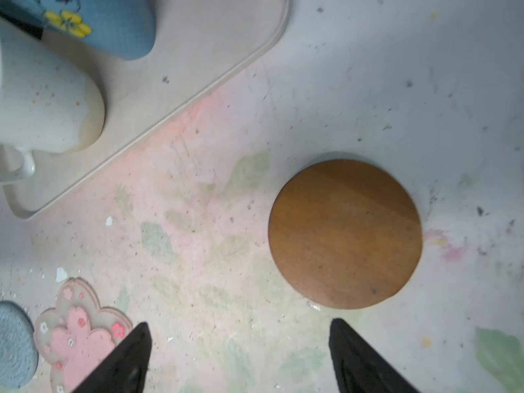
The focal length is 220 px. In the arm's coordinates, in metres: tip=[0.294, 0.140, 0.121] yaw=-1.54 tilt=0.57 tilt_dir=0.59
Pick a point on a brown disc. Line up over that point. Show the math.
Brown disc: pixel (345, 232)
Where the gripper would land: (274, 266)
Offset right in the picture ≈ 0.057 m
Offset up in the picture ≈ 0.030 m
Picture right, in the arm's axes = (cos(yaw), sin(yaw)) = (cos(-1.54), sin(-1.54)) = (0.031, -1.000)
Picture up, in the arm's axes = (-sin(yaw), cos(yaw)) = (1.000, 0.031)
Move = offset right · picture right + offset up · picture up = 0.057 · (0.031, -1.000) + 0.030 · (1.000, 0.031) = (0.032, -0.056) m
Goal = tip + move = (0.294, 0.140) + (0.032, -0.056) = (0.326, 0.084) m
Distance to move = √(0.032² + (-0.056)²) = 0.064 m
Lined up to begin with (within 0.02 m)? 0.064 ≥ 0.02, so no
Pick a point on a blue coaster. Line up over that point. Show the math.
Blue coaster: pixel (10, 354)
Where the gripper would land: (274, 266)
Offset right in the picture ≈ -0.354 m
Offset up in the picture ≈ -0.135 m
Picture right, in the arm's axes = (cos(yaw), sin(yaw)) = (cos(-1.54), sin(-1.54)) = (0.031, -1.000)
Picture up, in the arm's axes = (-sin(yaw), cos(yaw)) = (1.000, 0.031)
Move = offset right · picture right + offset up · picture up = -0.354 · (0.031, -1.000) + (-0.135) · (1.000, 0.031) = (-0.146, 0.350) m
Goal = tip + move = (0.294, 0.140) + (-0.146, 0.350) = (0.148, 0.490) m
Distance to move = √((-0.146)² + 0.350²) = 0.379 m
Lined up to begin with (within 0.02 m)? 0.379 ≥ 0.02, so no
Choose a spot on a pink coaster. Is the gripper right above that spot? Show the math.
Pink coaster: pixel (78, 330)
Where the gripper would land: (274, 266)
Offset right in the picture ≈ -0.235 m
Offset up in the picture ≈ -0.090 m
Picture right, in the arm's axes = (cos(yaw), sin(yaw)) = (cos(-1.54), sin(-1.54)) = (0.031, -1.000)
Picture up, in the arm's axes = (-sin(yaw), cos(yaw)) = (1.000, 0.031)
Move = offset right · picture right + offset up · picture up = -0.235 · (0.031, -1.000) + (-0.090) · (1.000, 0.031) = (-0.097, 0.232) m
Goal = tip + move = (0.294, 0.140) + (-0.097, 0.232) = (0.197, 0.372) m
Distance to move = √((-0.097)² + 0.232²) = 0.251 m
Lined up (within 0.02 m)? 0.251 ≥ 0.02, so no
